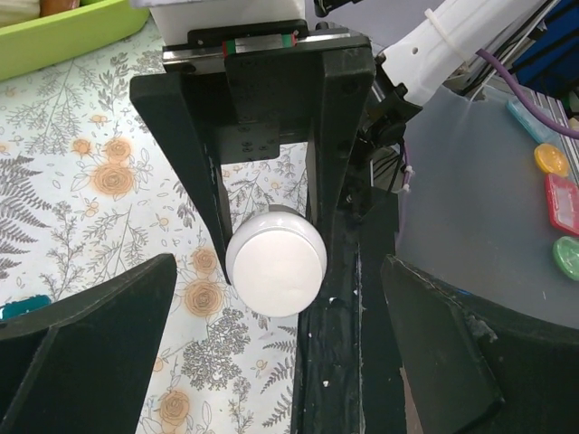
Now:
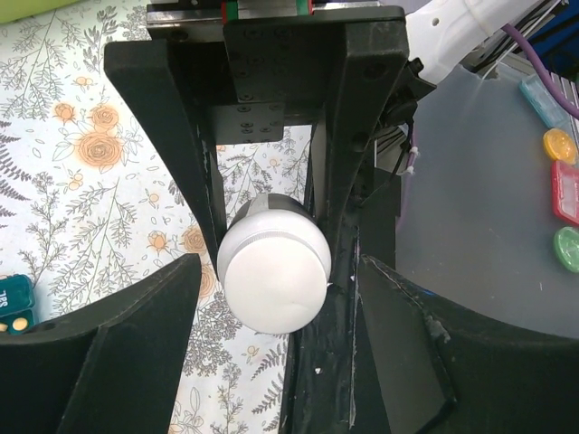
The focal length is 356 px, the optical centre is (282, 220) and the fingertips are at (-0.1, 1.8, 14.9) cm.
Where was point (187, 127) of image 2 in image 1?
[197, 143]
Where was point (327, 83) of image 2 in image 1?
[310, 103]
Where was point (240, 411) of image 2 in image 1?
[250, 425]
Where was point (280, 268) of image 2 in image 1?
[280, 258]
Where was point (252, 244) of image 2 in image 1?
[255, 239]
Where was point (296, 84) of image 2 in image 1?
[284, 105]
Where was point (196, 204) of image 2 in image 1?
[205, 211]
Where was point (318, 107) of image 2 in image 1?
[308, 125]
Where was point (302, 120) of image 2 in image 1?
[296, 138]
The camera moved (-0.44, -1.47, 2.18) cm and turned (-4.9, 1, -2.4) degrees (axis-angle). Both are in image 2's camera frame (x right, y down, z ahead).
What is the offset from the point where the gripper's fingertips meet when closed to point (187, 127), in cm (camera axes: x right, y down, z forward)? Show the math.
In image 1: (197, 143)
Lens distortion: small
With the camera's turn undone = (197, 143) rotated by (4.9, -1, 2.4) degrees = (192, 106)
Parallax in y = 106 - 127 = -21 px
Pixels from centre = 106 - 220 = -114 px
Depth = (focal length * move down - pixels from centre * move ahead) / parallax = (356 * (-1.47) - (-114) * 2.18) / (-21) = (-523.32 - (-248.52)) / (-21) = -274.8 / (-21) = 13.1 cm
Right of the camera = (x - centre x) * depth / focal length = (187 - 282) * 13.1 / 356 = -3.5 cm
Down from the camera = (y - centre y) * depth / focal length = (127 - 220) * 13.1 / 356 = -3.4 cm
From the fingertips = (right, down, depth) - fingertips = (-3.5, -3.4, 13.1) - (-0.1, 1.8, 14.9) = (-3.4, -5.2, -1.8) cm
Is that point where the fingertips would close? no
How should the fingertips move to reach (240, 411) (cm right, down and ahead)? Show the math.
In image 1: (250, 425)
Lens distortion: small
With the camera's turn undone = (250, 425) rotated by (4.9, -1, 2.4) degrees = (238, 385)
Parallax in y = 385 - 411 = -26 px
Pixels from centre = 385 - 220 = 165 px
Depth = (focal length * move down - pixels from centre * move ahead) / parallax = (356 * (-1.47) - 165 * 2.18) / (-26) = (-523.32 - 359.7) / (-26) = -883.02 / (-26) = 34.0 cm
Right of the camera ~ -4.1 cm
Down from the camera ~ 18.5 cm
From the fingertips = (right, down, depth) - fingertips = (-4.1, 18.5, 34.0) - (-0.1, 1.8, 14.9) = (-4.0, 16.7, 19.1) cm
Is that point where the fingertips would close? no
